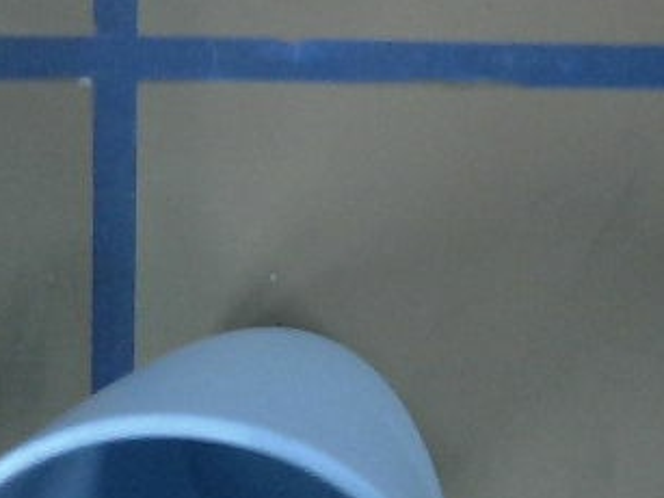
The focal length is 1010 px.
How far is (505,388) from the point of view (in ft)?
0.748

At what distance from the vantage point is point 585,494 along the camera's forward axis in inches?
9.00

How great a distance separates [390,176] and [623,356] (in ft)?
0.219

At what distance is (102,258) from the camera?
23.3cm

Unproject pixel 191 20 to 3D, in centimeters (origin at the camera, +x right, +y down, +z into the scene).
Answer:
(-3.1, -5.1, 22.7)

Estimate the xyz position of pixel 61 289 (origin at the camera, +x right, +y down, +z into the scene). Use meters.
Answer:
(-0.062, 0.009, 0.235)

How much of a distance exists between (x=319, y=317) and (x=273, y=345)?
0.022 metres

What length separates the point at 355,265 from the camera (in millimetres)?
228

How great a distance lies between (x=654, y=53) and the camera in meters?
0.219

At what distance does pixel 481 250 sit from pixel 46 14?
0.365ft

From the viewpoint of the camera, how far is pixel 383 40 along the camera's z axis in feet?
0.734

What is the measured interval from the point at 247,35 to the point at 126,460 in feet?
0.316

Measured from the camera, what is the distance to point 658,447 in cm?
22.6

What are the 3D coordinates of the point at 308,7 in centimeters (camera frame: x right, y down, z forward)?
(-0.5, -5.4, 22.5)

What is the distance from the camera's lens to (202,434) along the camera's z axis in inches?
5.38

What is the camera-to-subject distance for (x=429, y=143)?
0.737 ft

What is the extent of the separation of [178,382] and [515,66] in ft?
0.344

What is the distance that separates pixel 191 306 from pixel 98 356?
25 mm
